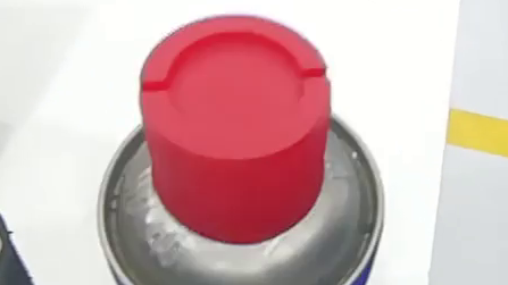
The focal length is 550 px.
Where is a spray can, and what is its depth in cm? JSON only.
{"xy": [242, 202], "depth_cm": 9.2}
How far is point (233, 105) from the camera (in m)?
0.09
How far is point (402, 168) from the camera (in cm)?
31.1
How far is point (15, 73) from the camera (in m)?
0.35
